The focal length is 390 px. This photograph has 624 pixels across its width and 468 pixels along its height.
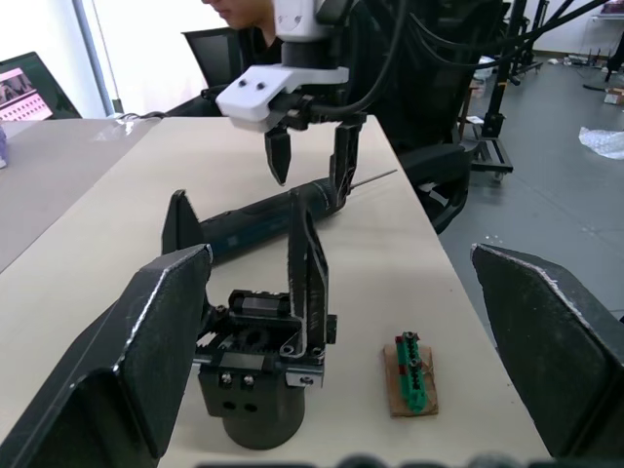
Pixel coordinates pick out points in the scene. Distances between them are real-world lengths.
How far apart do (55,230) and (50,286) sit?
100 millimetres

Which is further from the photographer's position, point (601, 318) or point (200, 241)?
point (200, 241)

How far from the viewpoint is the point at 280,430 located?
198 millimetres

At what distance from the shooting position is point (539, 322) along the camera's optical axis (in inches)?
2.89

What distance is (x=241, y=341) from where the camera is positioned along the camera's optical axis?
0.624ft

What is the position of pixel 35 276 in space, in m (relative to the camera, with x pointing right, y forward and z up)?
(-0.243, 0.340, -0.041)

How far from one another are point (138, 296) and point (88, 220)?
409 mm

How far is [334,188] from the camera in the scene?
36.9cm

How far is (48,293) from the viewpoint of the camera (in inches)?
12.56

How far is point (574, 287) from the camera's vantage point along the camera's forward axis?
7.1 cm

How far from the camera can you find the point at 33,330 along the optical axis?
0.935 ft

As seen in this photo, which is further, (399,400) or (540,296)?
(399,400)

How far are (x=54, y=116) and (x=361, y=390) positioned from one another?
106.6 cm

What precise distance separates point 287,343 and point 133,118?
688 mm

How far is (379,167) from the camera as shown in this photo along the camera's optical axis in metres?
0.510

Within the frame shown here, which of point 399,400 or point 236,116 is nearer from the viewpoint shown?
point 399,400

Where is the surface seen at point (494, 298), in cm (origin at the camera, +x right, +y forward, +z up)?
(4.3, 9.0, -1.6)
